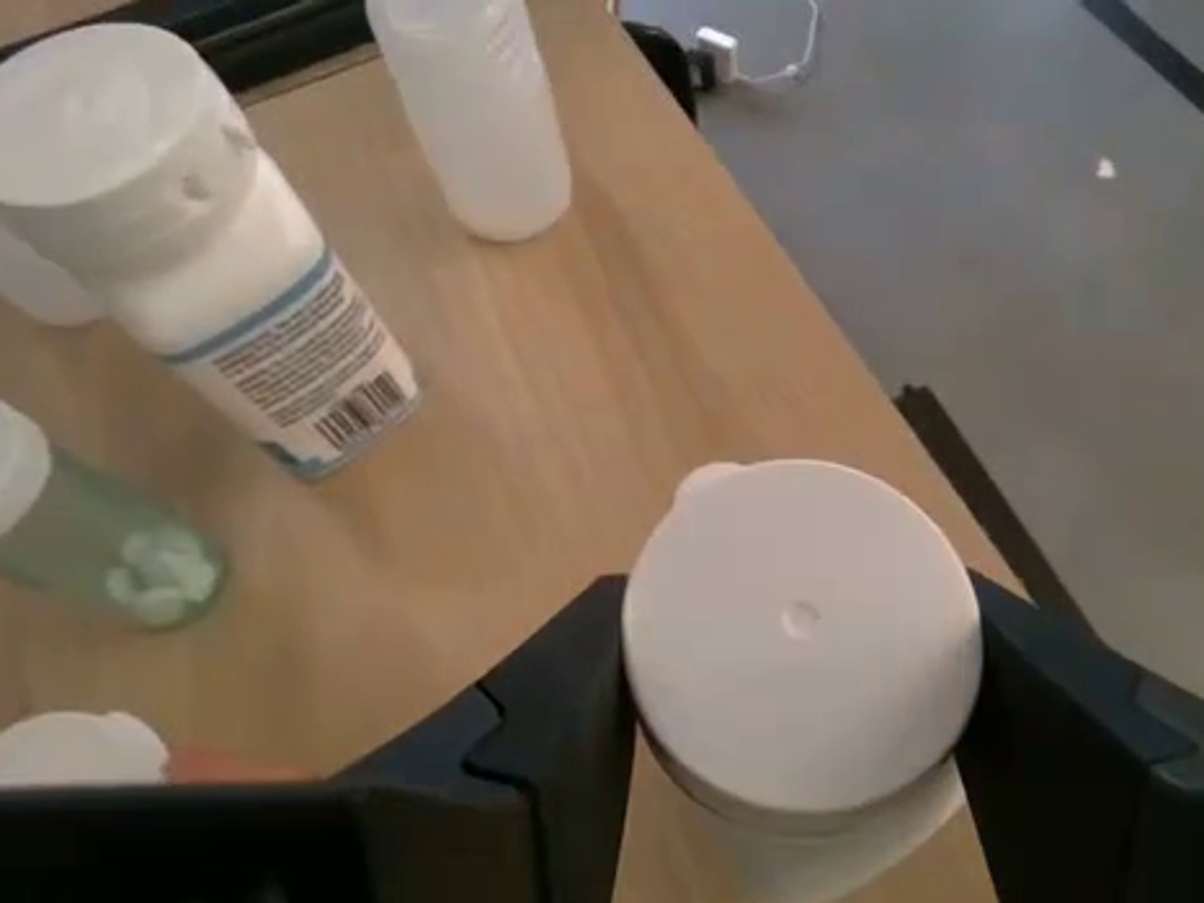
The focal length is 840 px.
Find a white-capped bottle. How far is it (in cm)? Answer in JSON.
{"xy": [803, 656], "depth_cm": 8.4}
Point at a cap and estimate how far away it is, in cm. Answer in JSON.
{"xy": [720, 801], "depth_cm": 8.3}
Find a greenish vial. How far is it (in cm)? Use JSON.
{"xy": [24, 517], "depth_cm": 13.0}
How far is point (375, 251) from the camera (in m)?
0.219
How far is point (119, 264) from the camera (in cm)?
13.3
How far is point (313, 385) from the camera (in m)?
0.167
